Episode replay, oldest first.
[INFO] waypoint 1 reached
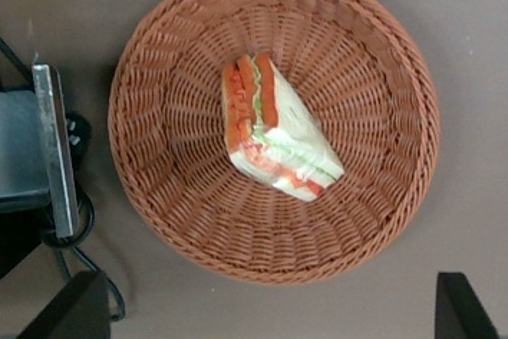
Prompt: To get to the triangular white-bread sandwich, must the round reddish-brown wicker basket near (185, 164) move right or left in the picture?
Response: Right

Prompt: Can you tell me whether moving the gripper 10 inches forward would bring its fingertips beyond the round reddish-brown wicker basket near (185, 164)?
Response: No

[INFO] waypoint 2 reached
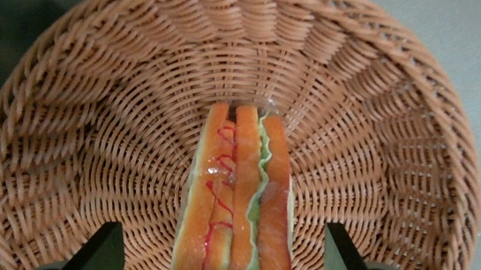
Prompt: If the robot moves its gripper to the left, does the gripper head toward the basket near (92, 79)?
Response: Yes

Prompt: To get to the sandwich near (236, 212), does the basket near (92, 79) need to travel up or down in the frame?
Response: Down

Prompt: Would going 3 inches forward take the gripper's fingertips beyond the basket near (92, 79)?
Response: Yes

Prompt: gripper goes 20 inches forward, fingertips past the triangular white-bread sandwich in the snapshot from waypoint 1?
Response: Yes

